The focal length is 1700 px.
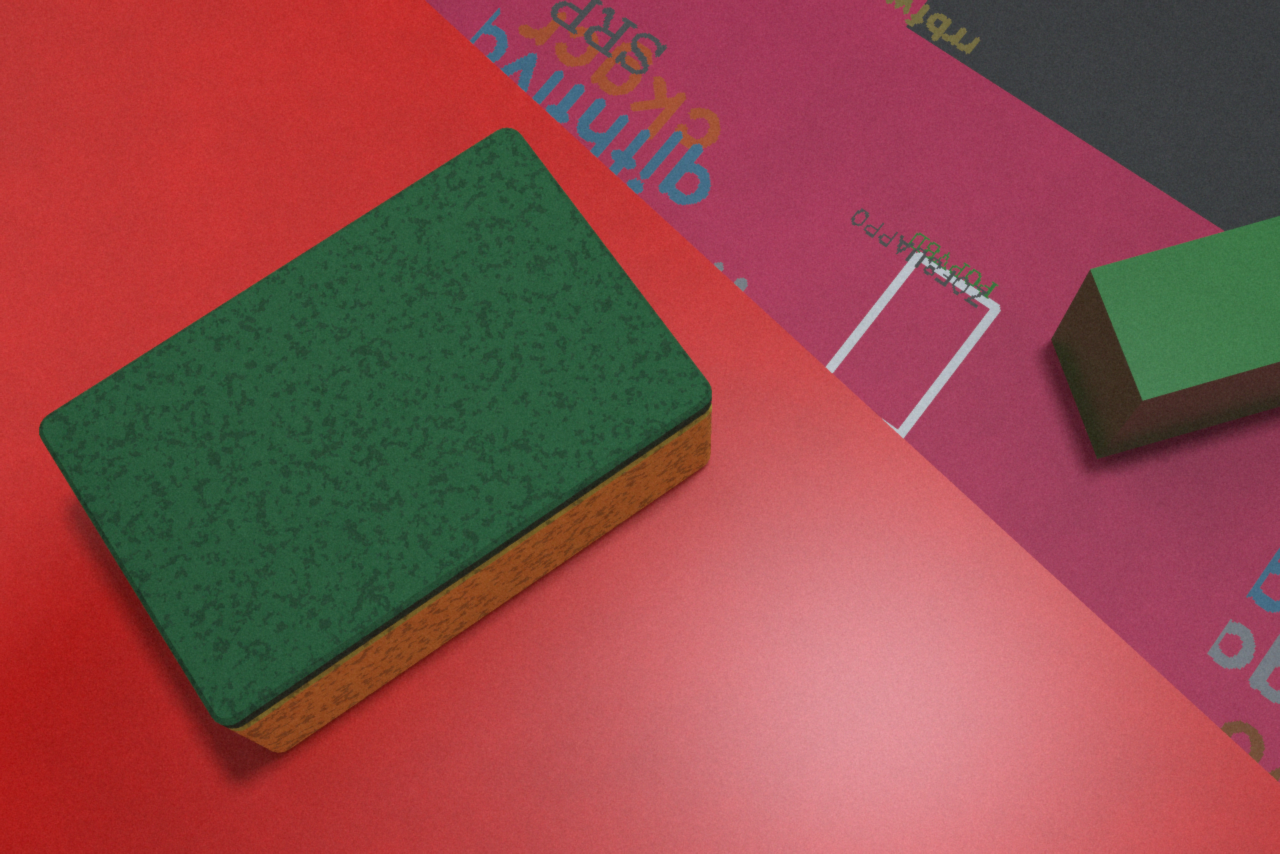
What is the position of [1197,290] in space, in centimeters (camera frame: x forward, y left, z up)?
(31.2, -10.2, 2.5)

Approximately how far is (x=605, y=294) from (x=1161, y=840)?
0.14 metres

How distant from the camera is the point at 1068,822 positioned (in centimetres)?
31.9

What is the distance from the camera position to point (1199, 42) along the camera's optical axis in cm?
36.8

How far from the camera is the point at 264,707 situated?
0.29 metres

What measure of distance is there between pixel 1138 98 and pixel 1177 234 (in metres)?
0.03

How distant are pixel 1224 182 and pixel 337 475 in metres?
0.20

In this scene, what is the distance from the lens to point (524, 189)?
1.041 feet

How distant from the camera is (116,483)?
0.992 feet

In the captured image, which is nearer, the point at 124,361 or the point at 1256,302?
the point at 1256,302

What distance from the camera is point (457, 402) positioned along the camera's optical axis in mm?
305

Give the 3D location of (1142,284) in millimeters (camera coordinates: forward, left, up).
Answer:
(312, -92, 26)

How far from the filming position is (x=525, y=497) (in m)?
0.30

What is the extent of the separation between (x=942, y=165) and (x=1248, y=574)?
104 mm

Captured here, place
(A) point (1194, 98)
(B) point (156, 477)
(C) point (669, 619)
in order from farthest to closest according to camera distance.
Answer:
(A) point (1194, 98)
(C) point (669, 619)
(B) point (156, 477)

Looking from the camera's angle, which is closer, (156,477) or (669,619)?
(156,477)

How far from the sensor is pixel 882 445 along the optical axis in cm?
34.2

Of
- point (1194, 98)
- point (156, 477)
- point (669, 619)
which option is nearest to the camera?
point (156, 477)

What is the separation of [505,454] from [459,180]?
54mm

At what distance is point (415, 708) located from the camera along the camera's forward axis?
32.9cm

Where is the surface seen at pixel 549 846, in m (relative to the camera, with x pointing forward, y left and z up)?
(0.321, 0.017, -0.079)
